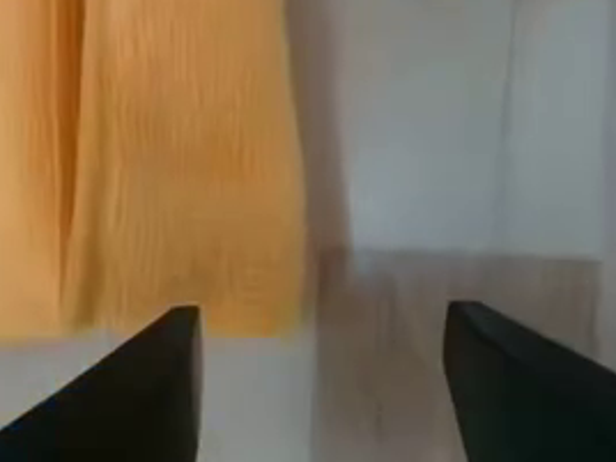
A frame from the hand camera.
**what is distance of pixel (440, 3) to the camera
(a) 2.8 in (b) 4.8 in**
b

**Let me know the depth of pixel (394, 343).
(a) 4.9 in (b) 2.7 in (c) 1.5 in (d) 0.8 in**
a

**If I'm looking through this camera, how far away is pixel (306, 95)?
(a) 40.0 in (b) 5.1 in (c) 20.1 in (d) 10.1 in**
b

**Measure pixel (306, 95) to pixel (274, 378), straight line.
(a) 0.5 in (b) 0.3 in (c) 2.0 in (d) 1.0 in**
c

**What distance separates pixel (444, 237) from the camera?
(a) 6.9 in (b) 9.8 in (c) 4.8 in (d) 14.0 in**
c

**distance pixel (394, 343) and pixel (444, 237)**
0.8 in.

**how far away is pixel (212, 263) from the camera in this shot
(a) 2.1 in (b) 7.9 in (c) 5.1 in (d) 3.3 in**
c

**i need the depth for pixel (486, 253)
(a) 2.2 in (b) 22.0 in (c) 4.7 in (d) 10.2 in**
c

